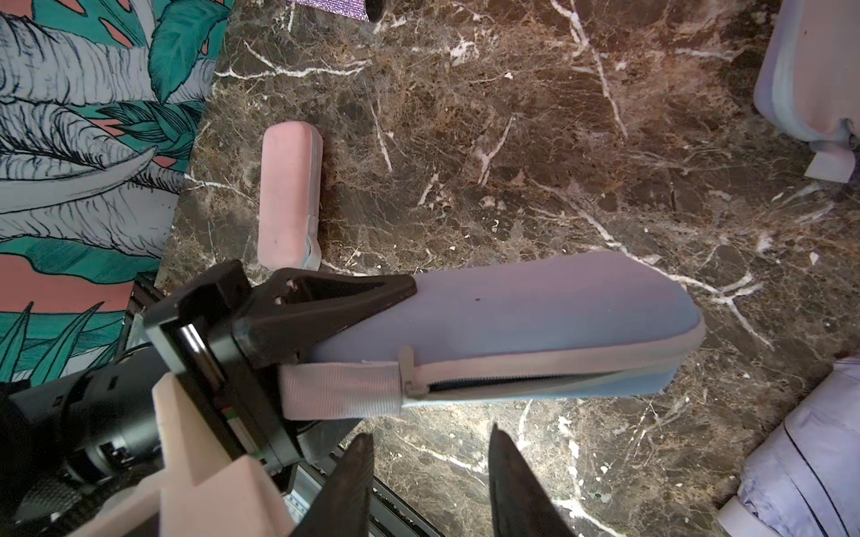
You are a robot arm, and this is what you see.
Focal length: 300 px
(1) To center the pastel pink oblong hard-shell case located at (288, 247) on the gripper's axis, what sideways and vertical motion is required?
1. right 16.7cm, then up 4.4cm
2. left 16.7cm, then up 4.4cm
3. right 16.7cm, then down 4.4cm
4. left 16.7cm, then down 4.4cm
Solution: 4.
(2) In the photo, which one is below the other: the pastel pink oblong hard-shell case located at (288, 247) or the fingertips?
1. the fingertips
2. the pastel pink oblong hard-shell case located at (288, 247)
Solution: 1.
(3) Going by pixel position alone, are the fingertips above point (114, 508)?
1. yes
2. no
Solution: 1.
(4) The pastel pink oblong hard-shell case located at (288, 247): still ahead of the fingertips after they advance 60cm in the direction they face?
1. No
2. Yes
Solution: 1.
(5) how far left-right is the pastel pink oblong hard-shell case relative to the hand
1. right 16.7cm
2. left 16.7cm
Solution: 2.
